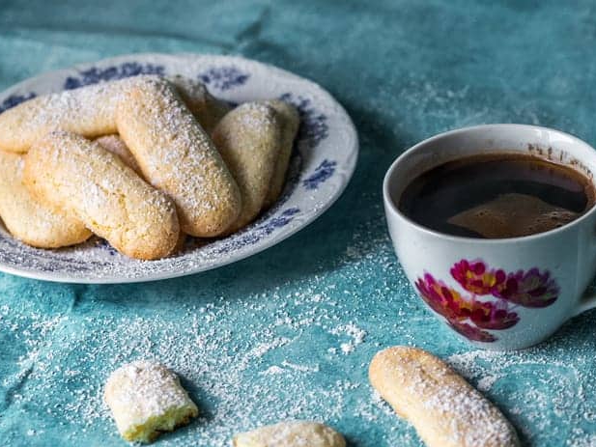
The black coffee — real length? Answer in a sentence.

A ruler laid along the black coffee would read about 0.072 metres.

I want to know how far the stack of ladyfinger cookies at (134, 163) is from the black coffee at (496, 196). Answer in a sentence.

The Euclidean distance from the stack of ladyfinger cookies at (134, 163) to the black coffee at (496, 196) measures 0.166 metres.

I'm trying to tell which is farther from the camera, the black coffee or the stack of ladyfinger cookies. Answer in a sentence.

Of the pair the black coffee and the stack of ladyfinger cookies, the one farther out is the stack of ladyfinger cookies.

